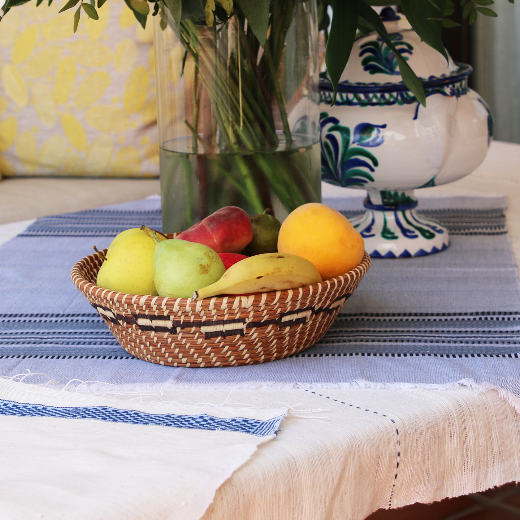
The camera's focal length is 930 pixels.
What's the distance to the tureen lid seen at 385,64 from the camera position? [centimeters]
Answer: 126.8
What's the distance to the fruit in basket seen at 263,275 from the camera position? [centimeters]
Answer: 92.1
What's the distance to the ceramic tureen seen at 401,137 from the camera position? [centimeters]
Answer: 124.8
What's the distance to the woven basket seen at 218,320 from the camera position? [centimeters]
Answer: 92.7
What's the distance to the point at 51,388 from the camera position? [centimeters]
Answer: 93.9
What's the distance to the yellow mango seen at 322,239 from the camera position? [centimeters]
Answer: 99.5
